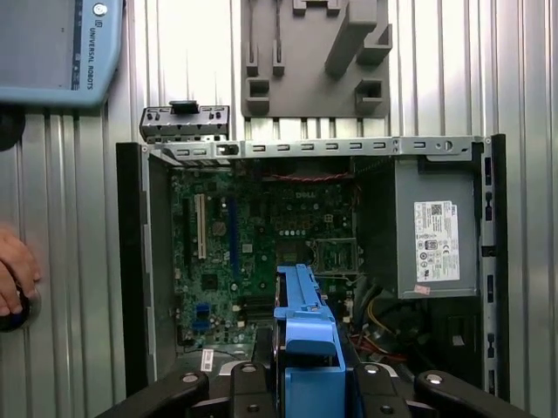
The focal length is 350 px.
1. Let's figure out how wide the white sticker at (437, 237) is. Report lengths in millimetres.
41 millimetres.
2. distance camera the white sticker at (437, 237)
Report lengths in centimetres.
33.2 centimetres.
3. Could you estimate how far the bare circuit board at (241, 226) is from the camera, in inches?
18.3 inches.
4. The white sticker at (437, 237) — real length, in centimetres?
7.7 centimetres.
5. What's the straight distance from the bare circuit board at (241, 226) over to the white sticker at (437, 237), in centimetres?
24.4 centimetres.
